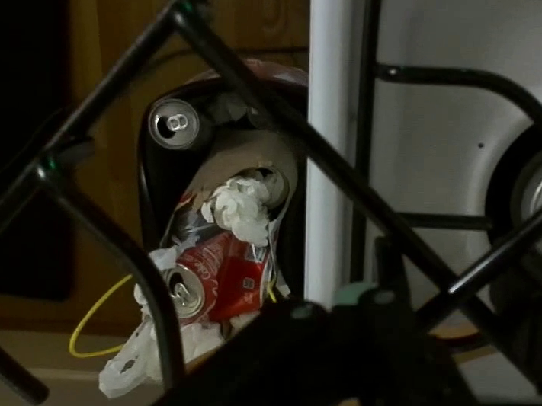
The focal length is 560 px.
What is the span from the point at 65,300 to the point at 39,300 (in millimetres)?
63

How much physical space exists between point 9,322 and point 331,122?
1367 millimetres

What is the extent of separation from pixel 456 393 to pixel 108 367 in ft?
1.717

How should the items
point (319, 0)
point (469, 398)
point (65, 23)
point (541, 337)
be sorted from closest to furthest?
point (469, 398) < point (541, 337) < point (319, 0) < point (65, 23)

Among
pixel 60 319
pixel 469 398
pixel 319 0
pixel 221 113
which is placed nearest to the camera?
pixel 469 398

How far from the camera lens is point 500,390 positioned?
28.2 centimetres

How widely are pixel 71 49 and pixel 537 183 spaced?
1140 mm

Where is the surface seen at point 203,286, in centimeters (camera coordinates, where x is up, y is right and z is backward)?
(-7.6, -6.1, -52.3)

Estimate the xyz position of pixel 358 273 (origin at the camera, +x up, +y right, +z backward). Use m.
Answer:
(-0.035, 0.043, -0.269)

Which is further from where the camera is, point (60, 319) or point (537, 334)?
point (60, 319)

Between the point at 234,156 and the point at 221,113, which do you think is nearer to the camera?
the point at 234,156

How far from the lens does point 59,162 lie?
0.161 meters

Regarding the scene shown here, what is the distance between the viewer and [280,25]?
108.6cm

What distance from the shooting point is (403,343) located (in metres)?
0.099

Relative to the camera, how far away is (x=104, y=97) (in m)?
0.166

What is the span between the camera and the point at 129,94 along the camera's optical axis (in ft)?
3.990

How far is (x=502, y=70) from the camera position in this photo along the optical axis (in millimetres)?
247

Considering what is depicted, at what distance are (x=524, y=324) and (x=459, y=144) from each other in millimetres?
143

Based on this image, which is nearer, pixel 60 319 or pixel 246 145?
pixel 246 145

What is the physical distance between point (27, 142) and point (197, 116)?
2.550 feet

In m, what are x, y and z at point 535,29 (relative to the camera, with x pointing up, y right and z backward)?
(0.078, 0.118, -0.239)

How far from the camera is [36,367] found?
1255 millimetres

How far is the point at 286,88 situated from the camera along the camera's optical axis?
66.7 cm
